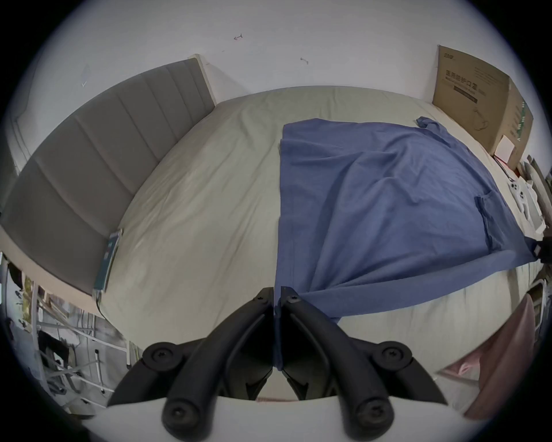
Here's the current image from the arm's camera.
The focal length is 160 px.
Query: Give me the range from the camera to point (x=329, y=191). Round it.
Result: 23 centimeters
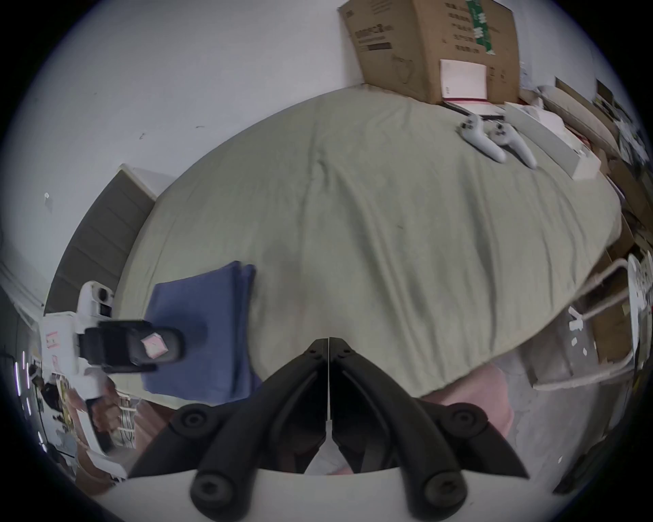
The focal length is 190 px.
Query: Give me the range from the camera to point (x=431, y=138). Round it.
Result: 31 centimeters
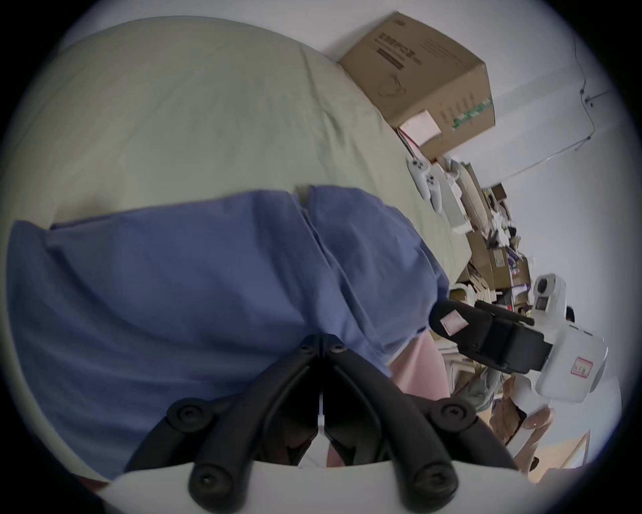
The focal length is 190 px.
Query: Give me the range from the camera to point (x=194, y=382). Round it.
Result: 8 centimeters
